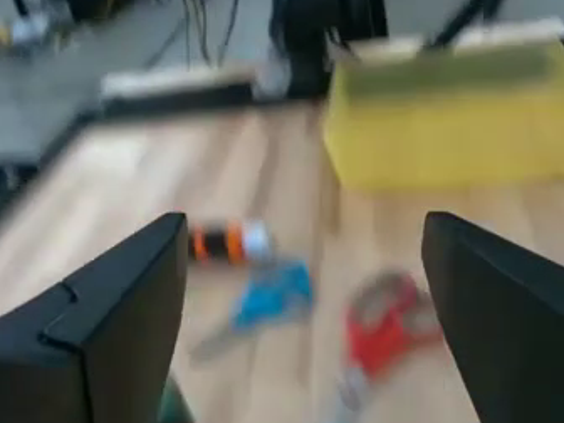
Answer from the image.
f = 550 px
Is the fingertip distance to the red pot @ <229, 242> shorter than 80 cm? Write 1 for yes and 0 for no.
1
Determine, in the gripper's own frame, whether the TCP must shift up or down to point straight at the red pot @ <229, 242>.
down
